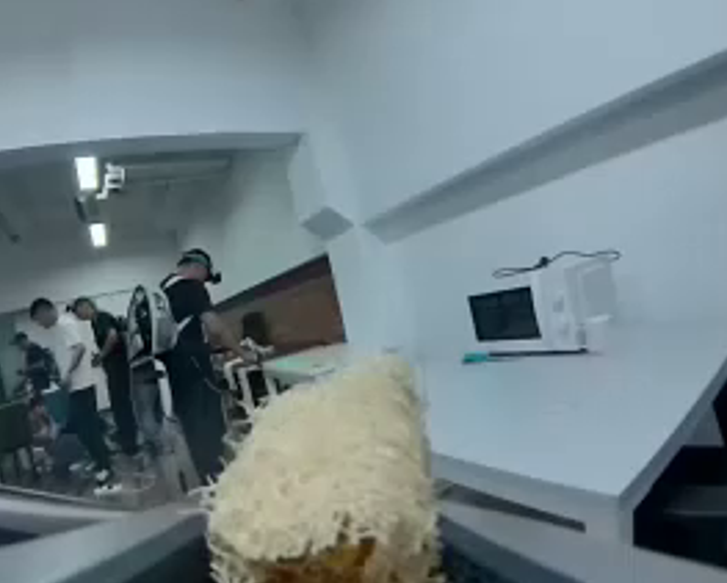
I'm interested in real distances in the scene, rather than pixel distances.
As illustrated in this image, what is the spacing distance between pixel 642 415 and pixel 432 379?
2.302ft

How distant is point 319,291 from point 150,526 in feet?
10.366

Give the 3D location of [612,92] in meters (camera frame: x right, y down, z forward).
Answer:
(0.805, -0.629, 1.181)

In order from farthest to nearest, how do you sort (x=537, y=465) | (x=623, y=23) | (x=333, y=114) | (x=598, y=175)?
(x=333, y=114)
(x=598, y=175)
(x=623, y=23)
(x=537, y=465)

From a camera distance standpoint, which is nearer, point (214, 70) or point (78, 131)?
point (78, 131)

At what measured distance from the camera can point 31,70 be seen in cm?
156.4

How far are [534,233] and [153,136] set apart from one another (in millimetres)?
1887

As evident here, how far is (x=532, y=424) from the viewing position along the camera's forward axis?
720 mm

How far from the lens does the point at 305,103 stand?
2438mm

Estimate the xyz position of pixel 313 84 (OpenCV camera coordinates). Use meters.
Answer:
(-0.295, -1.326, 2.484)

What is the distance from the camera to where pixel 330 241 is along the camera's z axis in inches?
104.05

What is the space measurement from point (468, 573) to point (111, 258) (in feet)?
18.725

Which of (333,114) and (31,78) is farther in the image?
(333,114)

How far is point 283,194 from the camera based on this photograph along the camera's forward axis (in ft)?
10.720

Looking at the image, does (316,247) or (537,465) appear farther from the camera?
(316,247)

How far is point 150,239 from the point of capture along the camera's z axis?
5.014m

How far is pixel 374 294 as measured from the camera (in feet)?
7.839

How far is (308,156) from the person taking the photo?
2399mm

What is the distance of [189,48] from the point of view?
2.055 meters

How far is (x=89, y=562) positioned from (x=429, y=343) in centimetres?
232.7

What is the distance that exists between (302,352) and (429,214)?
128.5 centimetres

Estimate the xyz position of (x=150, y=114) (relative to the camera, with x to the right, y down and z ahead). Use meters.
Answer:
(-1.094, -0.939, 1.908)

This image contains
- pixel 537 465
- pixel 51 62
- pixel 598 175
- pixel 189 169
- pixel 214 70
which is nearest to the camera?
pixel 537 465
